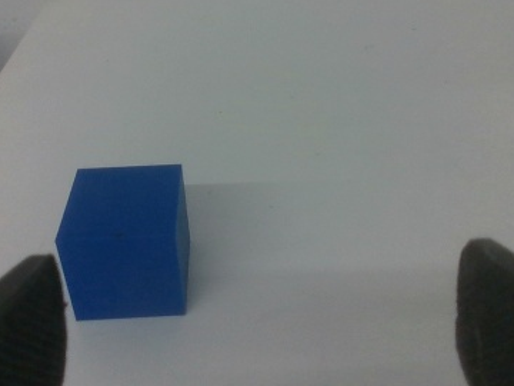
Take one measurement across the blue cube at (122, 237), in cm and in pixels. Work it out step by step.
True size: about 6.8 cm
Edges: (119, 168), (126, 318)
Size in pixels = sqrt((126 - 119)^2 + (318 - 168)^2) = 150 px
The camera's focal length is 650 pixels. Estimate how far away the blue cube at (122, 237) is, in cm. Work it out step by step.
Distance from the camera = focal length * true size / size in pixels = 650 * 6.8 / 150 = 29.5 cm
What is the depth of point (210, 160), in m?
0.397
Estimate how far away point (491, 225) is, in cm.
33.8
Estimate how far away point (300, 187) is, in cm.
37.1
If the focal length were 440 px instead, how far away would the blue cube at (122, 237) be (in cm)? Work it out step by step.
Distance from the camera = focal length * true size / size in pixels = 440 * 6.8 / 150 = 19.9 cm
